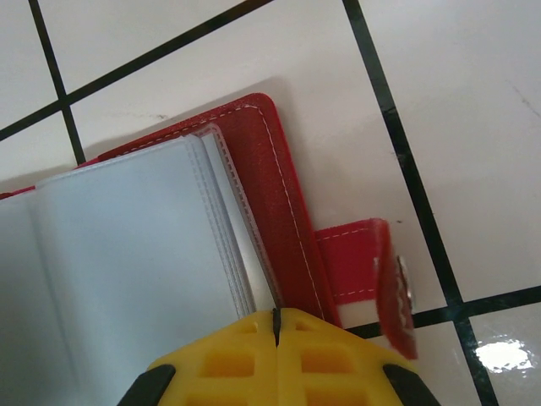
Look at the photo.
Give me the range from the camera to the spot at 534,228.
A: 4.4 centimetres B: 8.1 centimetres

B

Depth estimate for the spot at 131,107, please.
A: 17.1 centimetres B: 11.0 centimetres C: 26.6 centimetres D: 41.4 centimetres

B

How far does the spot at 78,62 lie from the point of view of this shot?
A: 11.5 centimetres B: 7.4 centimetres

A

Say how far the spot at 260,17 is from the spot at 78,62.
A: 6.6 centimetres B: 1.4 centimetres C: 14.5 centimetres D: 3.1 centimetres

A

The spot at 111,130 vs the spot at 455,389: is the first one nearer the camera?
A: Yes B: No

B

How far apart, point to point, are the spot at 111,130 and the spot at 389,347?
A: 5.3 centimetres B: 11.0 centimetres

B

